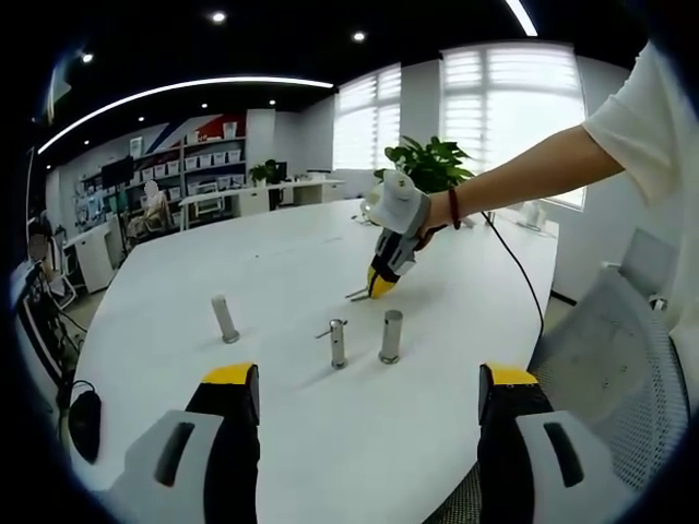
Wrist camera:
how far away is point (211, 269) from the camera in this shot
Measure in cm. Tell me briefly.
Close to 47 cm.
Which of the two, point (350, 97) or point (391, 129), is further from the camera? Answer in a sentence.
I think point (350, 97).
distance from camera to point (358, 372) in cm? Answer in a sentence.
It's roughly 24 cm from the lens.
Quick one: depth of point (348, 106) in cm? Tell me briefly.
349 cm, roughly.
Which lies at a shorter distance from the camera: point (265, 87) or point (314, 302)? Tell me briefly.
Point (314, 302), it seems.
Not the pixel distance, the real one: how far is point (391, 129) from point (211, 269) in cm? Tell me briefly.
~329 cm
